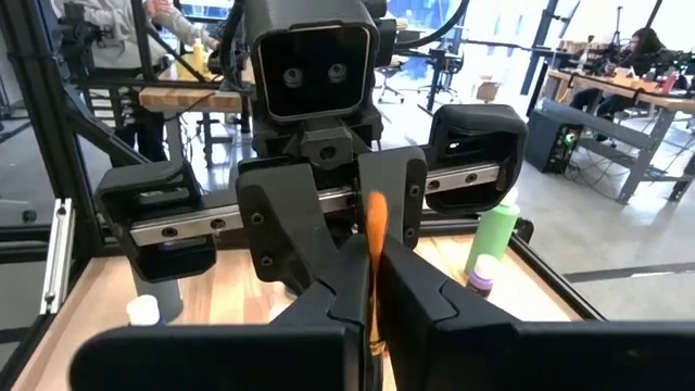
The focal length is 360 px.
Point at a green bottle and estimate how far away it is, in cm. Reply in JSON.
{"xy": [497, 221], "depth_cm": 52.8}
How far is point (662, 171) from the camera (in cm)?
293.0
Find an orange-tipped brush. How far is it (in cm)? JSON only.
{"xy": [375, 222], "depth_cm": 9.5}
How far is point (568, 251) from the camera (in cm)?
217.8
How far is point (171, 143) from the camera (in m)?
1.492
